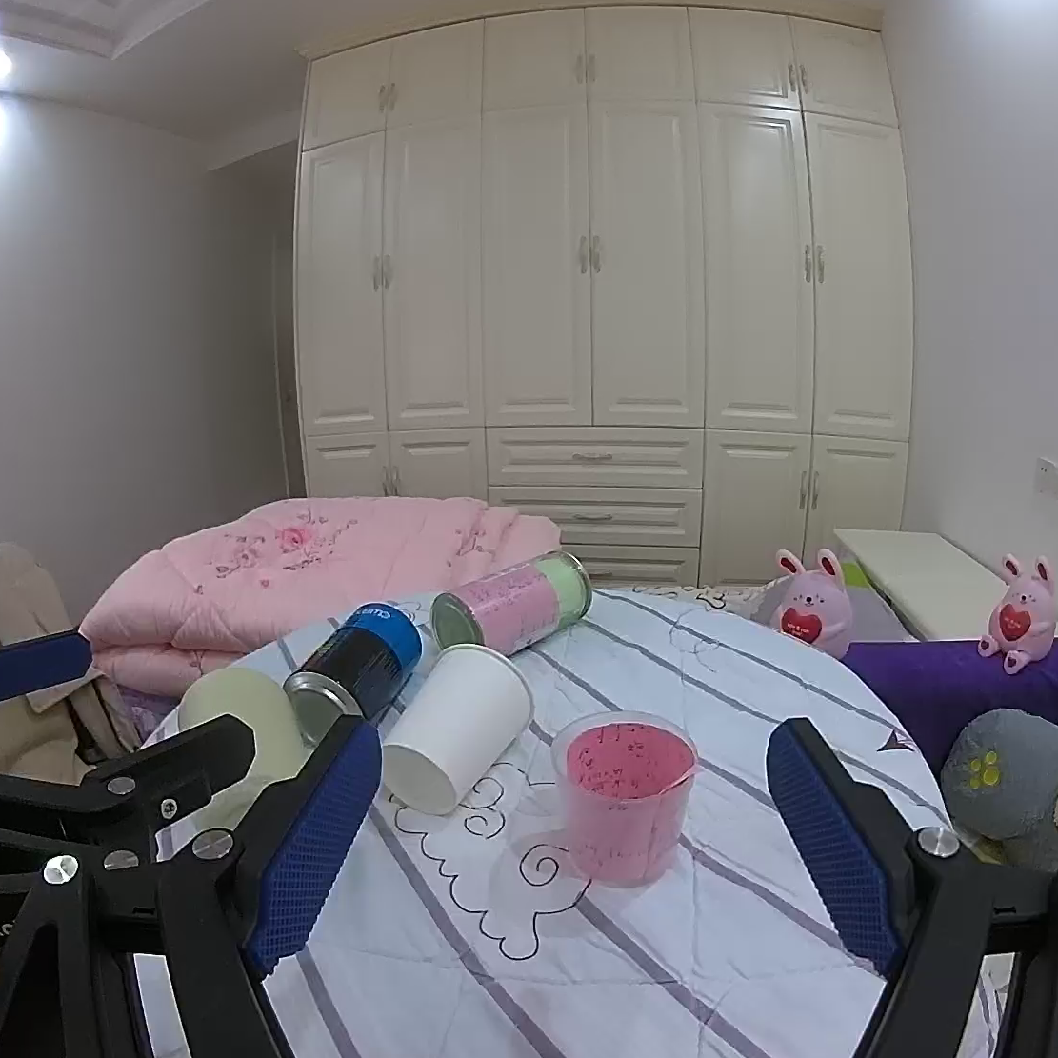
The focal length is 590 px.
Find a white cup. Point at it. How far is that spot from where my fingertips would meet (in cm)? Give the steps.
Where the fingertips would meet: pixel (575, 734), depth ~ 12.9 cm
White cup: pixel (473, 703), depth ~ 31.9 cm
Ahead = object depth - fingertip depth = 31.9 - 12.9 = 19.0 cm
Right of the fingertips ~ -5.5 cm
Down from the fingertips ~ 3.6 cm
Straight-line distance = sqrt(ahead**2 + right**2 + down**2) = sqrt(19.0**2 + (-5.5)**2 + 3.6**2) = 20.1 cm
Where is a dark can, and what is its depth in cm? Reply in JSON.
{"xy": [368, 660], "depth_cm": 37.0}
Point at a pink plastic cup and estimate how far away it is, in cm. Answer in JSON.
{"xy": [627, 768], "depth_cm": 28.0}
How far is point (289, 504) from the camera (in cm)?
160.0
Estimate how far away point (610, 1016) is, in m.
0.182
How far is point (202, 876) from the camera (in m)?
0.066
